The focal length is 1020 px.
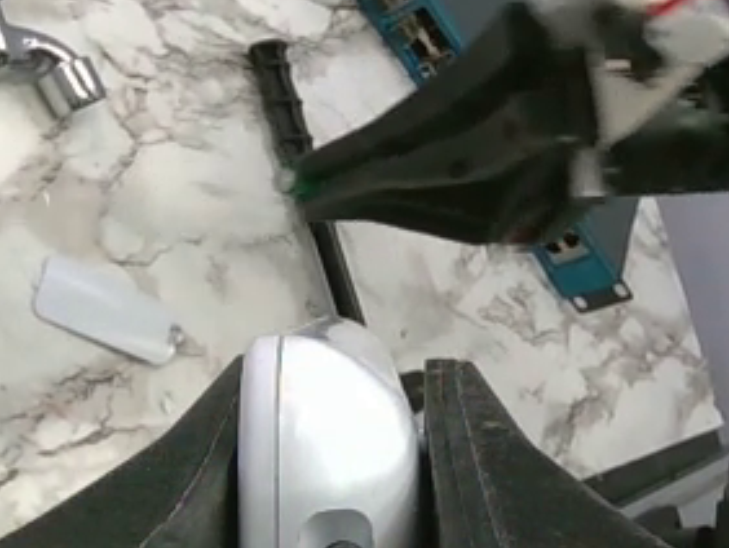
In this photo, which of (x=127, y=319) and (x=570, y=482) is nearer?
(x=570, y=482)

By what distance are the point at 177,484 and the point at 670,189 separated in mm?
320

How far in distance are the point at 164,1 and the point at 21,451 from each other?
0.750ft

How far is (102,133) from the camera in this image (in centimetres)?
43.1

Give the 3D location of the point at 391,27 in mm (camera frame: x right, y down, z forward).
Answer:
(17, -151, 615)

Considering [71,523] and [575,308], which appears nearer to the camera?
[71,523]

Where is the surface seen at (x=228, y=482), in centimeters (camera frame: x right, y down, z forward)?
(-1.4, 2.1, 10.4)

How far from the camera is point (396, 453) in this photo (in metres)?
0.103

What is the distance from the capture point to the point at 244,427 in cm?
11.1

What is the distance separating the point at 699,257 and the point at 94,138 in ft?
2.062

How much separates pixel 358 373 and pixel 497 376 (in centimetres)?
51.3

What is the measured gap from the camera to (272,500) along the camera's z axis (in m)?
0.099

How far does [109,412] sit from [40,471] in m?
0.038

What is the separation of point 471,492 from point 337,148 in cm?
31.4

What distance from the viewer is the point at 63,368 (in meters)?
0.384

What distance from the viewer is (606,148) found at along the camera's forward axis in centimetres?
35.8

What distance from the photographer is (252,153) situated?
50.0 cm

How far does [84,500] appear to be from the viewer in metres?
0.095

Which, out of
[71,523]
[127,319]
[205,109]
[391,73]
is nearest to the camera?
[71,523]

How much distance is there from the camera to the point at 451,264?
1.989 feet

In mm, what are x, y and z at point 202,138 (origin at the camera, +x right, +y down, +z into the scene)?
(-75, -64, 476)

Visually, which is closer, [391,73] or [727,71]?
[727,71]

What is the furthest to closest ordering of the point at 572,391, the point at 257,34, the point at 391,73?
the point at 572,391, the point at 391,73, the point at 257,34
